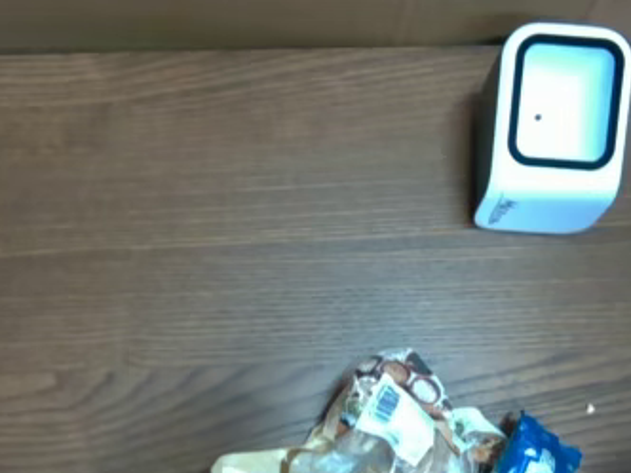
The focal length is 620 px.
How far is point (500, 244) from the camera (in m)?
0.47
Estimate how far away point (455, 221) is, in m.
0.47
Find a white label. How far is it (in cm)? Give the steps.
Position in the image: (394, 418)
Opposite edges: (370, 400), (432, 443)
Apparent size = √((432 - 370)² + (443 - 400)²) = 75 px
Physical size ≈ 4.9 cm
Distance from the camera = focal length · physical size / apparent size = 620 · 4.9 / 75 = 40.5 cm
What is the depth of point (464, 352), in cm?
45.0
